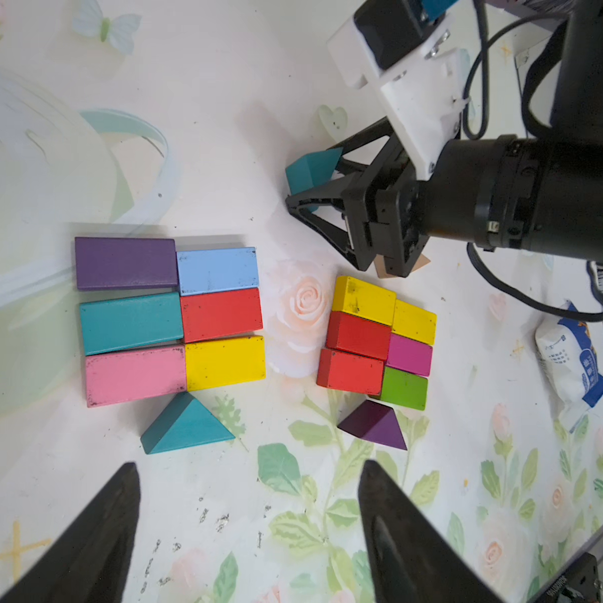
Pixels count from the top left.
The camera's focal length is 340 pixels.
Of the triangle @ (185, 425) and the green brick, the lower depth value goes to the triangle.
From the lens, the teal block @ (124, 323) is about 20.9 centimetres away.
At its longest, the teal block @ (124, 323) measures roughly 5.9 centimetres.
